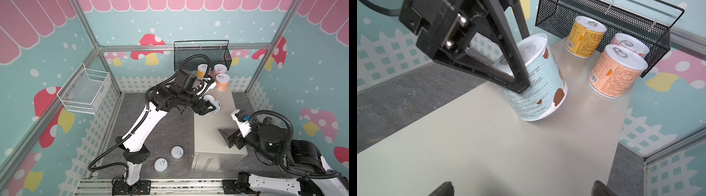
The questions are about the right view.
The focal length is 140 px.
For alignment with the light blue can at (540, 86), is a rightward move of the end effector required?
yes
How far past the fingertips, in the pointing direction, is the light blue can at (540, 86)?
8.0 cm ahead.
